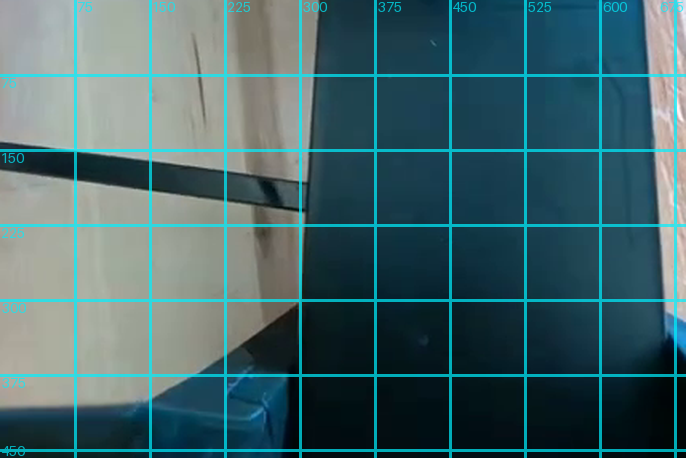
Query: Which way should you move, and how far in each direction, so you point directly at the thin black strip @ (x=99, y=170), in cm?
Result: 8.9 centimeters to the left, then 2.1 centimeters up
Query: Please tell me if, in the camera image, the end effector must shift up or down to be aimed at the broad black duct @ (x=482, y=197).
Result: up
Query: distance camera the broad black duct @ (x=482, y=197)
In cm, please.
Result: approx. 7.1 centimeters
